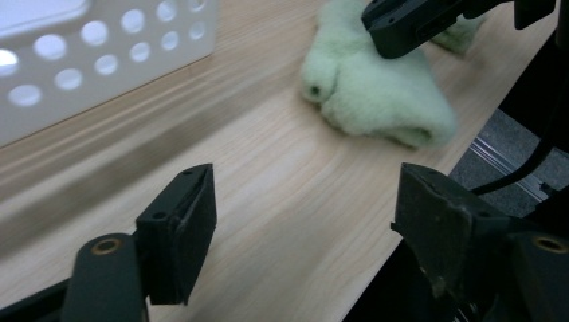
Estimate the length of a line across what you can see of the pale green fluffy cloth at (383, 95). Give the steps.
Physical size ≈ 9.7 cm
Endpoints: (317, 31), (437, 146)
Size in pixels = √((437 − 317)² + (146 − 31)²) = 166 px
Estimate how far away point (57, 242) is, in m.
0.103
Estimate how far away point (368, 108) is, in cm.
14.4
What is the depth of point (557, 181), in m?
1.194
